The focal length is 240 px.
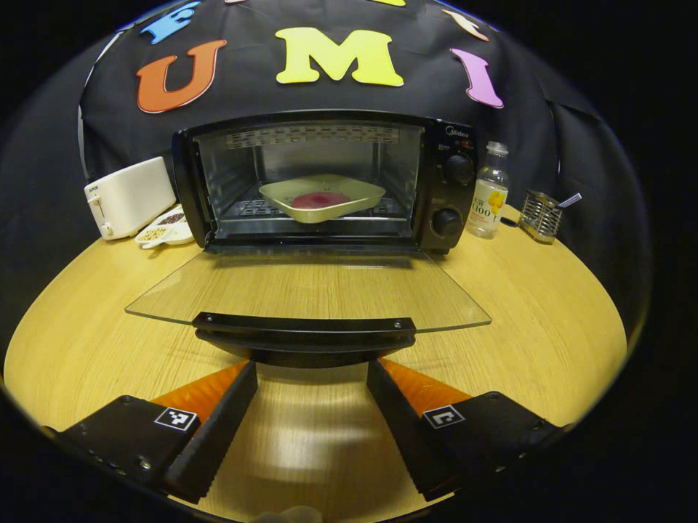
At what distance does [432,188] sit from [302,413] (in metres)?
0.248

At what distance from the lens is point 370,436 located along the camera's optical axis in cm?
10.8

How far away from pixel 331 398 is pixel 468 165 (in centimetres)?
26.2

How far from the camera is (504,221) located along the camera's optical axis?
0.410 metres

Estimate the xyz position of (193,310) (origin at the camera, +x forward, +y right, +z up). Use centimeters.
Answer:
(18.9, -15.4, -5.6)

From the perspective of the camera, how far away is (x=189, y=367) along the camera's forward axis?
135 millimetres

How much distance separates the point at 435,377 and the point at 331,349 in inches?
3.93

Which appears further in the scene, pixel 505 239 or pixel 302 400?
pixel 505 239

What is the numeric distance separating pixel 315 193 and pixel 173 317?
0.240 meters

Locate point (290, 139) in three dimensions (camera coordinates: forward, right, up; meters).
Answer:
(0.253, -0.069, 0.180)

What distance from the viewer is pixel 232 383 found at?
0.323 ft

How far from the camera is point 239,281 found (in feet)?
0.766

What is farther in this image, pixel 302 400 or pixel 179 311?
pixel 179 311

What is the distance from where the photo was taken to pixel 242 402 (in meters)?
0.098

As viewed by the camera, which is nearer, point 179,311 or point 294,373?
point 294,373

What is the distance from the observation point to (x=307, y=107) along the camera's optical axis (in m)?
0.443

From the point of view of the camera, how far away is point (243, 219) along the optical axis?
0.803ft

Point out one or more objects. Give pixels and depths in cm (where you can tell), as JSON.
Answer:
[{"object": "white toaster", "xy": [127, 197], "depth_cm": 27.5}, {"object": "black electric oven", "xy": [440, 181], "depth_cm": 21.2}, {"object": "wire holder", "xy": [539, 216]}, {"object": "clear bottle", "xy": [487, 192]}, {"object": "wooden table", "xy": [527, 305]}]
